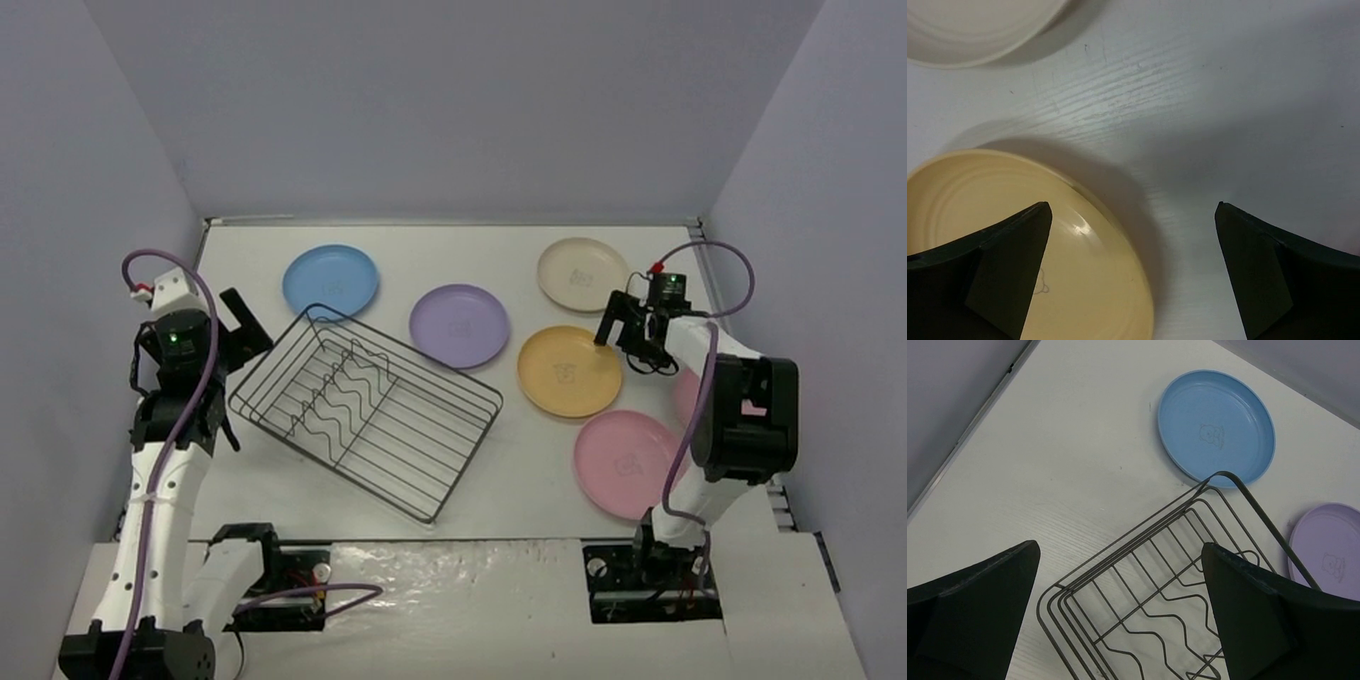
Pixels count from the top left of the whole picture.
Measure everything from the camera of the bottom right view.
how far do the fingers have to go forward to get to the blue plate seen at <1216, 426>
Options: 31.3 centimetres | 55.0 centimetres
31.3 centimetres

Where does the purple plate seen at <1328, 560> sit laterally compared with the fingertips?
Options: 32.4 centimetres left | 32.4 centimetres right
32.4 centimetres right

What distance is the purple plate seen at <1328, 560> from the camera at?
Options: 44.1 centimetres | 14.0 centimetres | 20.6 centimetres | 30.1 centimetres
44.1 centimetres

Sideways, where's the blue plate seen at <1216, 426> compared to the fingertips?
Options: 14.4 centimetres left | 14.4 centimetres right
14.4 centimetres right

